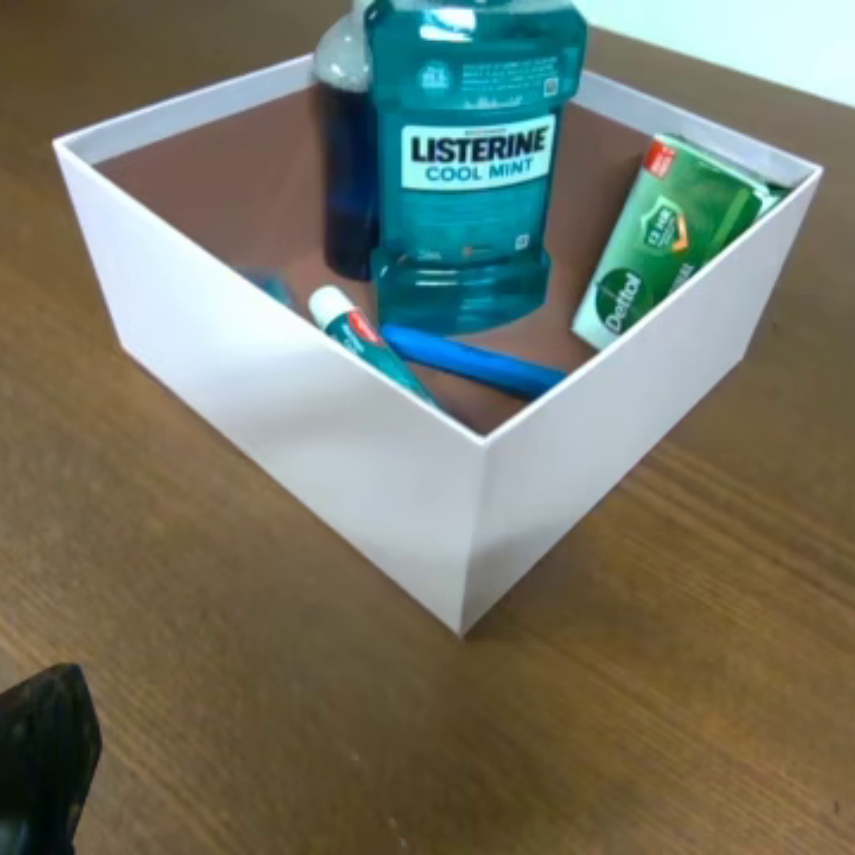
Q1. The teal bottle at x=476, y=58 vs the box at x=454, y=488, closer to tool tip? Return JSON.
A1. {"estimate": "box"}

